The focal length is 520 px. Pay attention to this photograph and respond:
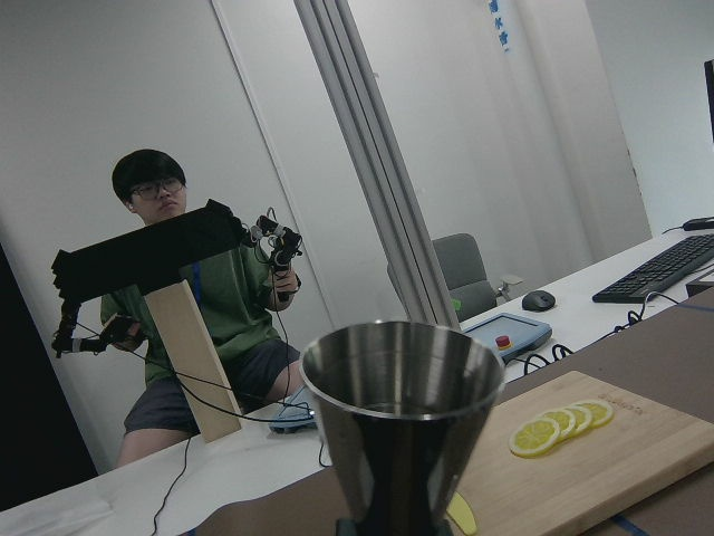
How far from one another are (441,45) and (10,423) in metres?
2.732

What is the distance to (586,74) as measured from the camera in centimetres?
231.7

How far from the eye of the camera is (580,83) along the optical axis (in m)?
2.361

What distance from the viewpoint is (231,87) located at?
8.269ft

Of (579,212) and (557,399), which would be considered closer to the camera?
(557,399)

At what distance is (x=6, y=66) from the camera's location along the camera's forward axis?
229.5cm

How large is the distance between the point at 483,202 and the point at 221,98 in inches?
57.91

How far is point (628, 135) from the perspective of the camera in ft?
7.440

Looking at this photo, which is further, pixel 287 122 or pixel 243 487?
pixel 287 122

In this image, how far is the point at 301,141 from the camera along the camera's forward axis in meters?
2.616

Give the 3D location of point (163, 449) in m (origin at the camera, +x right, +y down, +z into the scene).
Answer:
(-0.517, 0.475, 1.381)

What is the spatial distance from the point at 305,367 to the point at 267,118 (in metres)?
2.556

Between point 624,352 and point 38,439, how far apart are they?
2375mm

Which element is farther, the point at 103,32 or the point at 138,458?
the point at 103,32

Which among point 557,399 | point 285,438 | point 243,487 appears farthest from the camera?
point 285,438

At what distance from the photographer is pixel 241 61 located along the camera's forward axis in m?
2.533

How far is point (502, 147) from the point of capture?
287.5 cm

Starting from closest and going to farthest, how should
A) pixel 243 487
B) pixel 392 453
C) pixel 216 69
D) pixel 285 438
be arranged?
pixel 392 453 < pixel 243 487 < pixel 285 438 < pixel 216 69

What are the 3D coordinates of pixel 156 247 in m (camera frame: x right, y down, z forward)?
(-0.470, -0.055, 1.216)

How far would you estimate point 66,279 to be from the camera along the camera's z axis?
3.871 feet

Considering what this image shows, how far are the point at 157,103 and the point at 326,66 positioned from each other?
2063 mm

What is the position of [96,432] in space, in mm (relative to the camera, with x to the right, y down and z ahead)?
(-1193, 739, 2367)

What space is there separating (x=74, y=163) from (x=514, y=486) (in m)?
2.457
